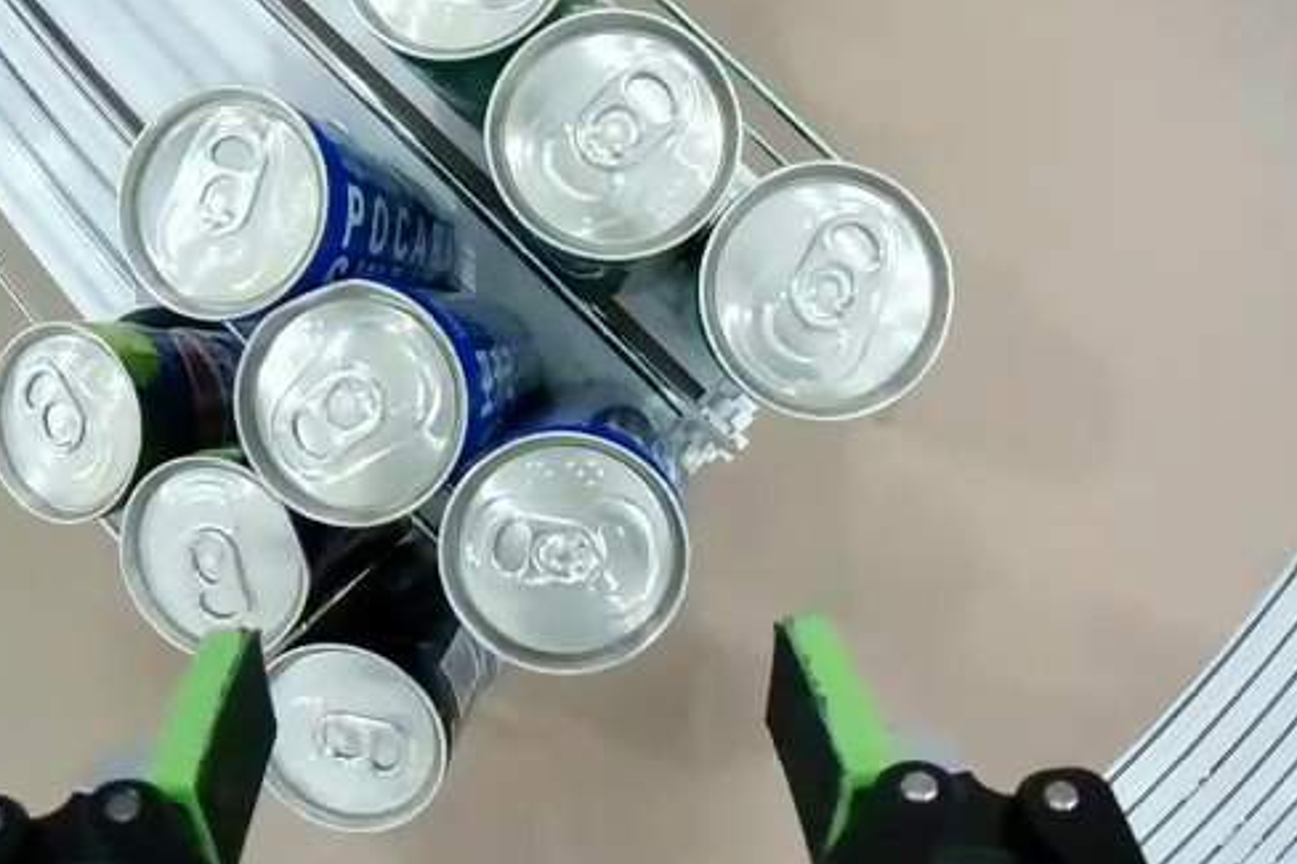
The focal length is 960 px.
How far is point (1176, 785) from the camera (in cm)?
43.2
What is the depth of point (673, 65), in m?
0.189
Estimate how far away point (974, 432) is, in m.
0.317
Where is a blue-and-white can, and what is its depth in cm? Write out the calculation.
Position in the image: (248, 208)
Endpoints: (267, 95), (298, 294)
Size in pixels = sqrt((298 - 267)^2 + (294 - 95)^2) = 201 px
Physical size: about 4.4 cm
Depth = focal length * physical size / size in pixels = 960 * 4.4 / 201 = 21.0 cm
